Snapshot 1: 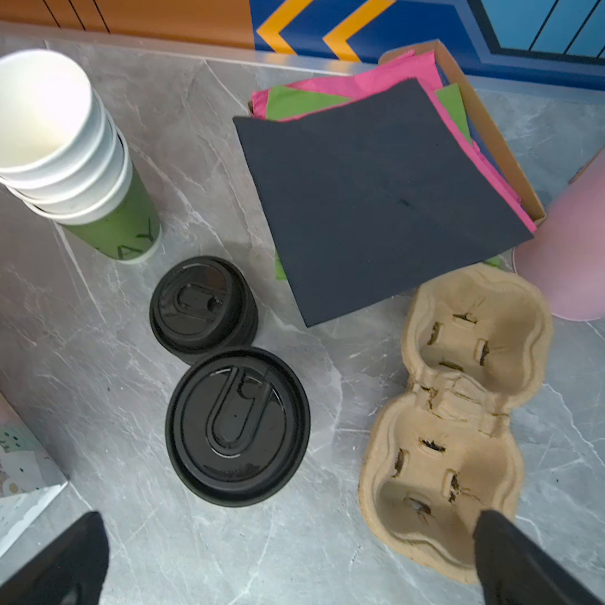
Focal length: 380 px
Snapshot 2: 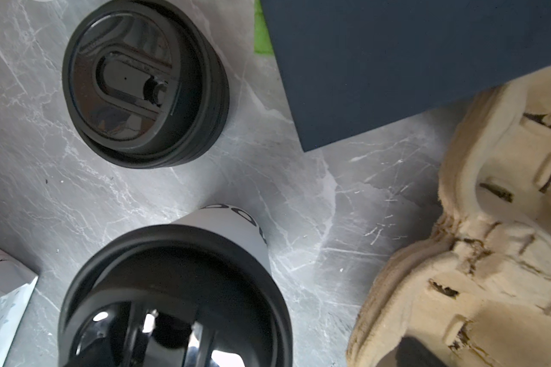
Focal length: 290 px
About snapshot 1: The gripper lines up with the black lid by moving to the left.
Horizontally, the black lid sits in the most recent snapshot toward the left.
